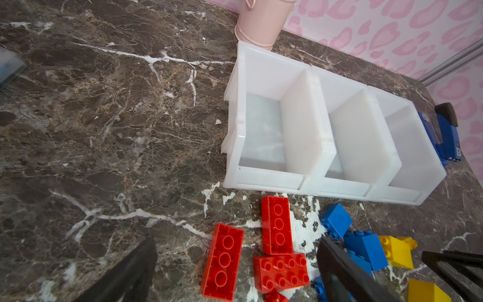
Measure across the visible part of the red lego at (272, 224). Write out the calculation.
Physical size ≈ 3.7 cm
Opposite edges: (262, 225), (290, 224)
Apparent size = √((290 - 262)² + (225 - 224)²) = 28 px
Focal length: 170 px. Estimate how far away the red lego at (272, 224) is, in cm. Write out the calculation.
Distance from the camera = focal length × physical size / apparent size = 170 × 3.7 / 28 = 22.5 cm
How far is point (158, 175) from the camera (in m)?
0.213
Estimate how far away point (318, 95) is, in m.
0.245
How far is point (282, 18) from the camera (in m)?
0.314
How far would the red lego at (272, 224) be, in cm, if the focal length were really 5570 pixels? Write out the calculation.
Distance from the camera = focal length × physical size / apparent size = 5570 × 3.7 / 28 = 736.0 cm
